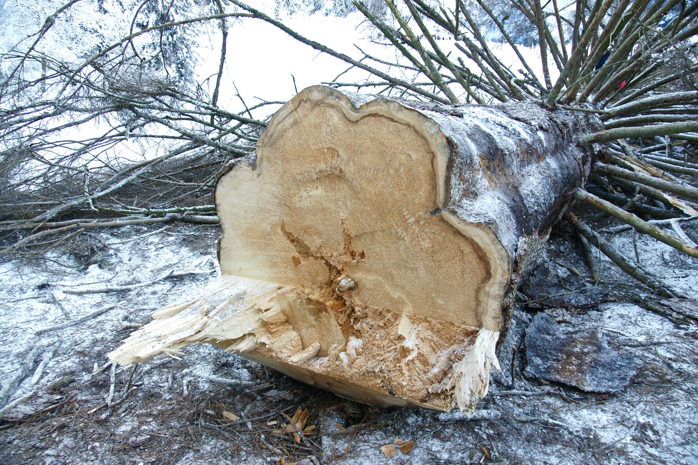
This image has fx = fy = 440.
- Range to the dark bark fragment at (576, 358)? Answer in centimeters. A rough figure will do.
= 142
